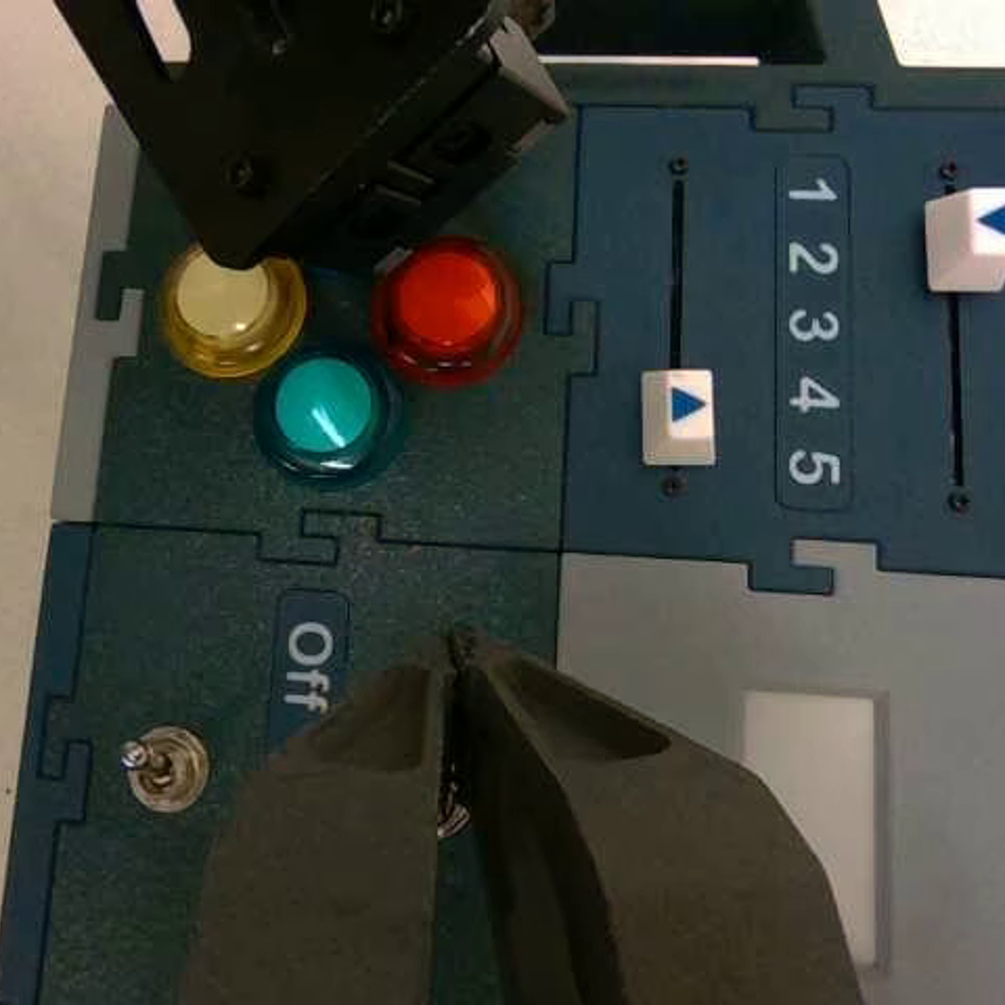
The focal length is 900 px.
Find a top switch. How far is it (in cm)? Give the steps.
Position in the image: (974, 218)
Edges: (972, 189), (972, 292)
Span in the image = 292 - 189 = 103 px
Real span ≈ 1.9 cm
Distance from the camera = focal length × real span / span in the image = 900 × 1.9 / 103 = 16.6 cm
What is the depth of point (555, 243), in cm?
18.8
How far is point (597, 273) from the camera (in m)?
0.187
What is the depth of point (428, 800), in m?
0.080
